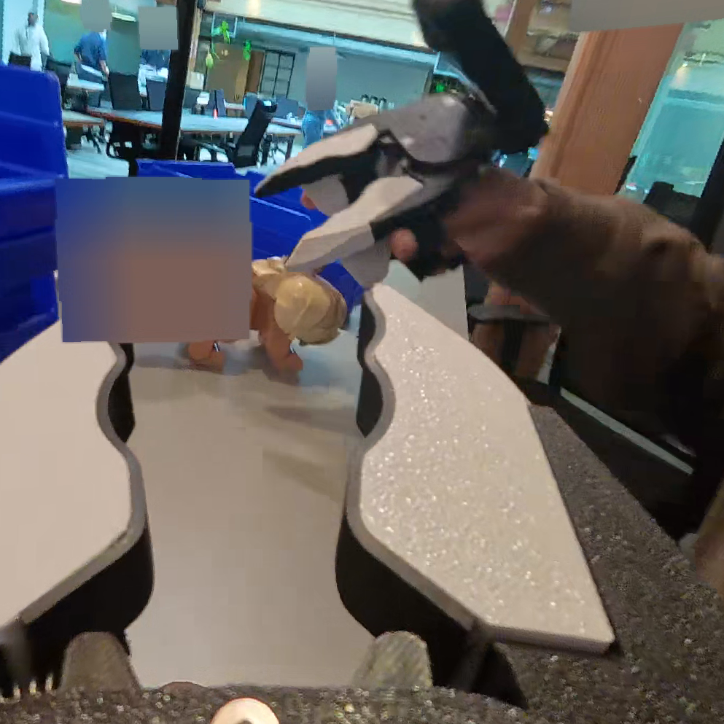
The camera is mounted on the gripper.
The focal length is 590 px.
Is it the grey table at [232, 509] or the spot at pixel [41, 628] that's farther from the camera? the grey table at [232, 509]
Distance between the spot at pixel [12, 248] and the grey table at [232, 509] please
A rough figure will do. 169 mm
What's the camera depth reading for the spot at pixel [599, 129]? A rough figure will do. 1519 mm
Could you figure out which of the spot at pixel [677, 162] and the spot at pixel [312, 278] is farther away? the spot at pixel [677, 162]
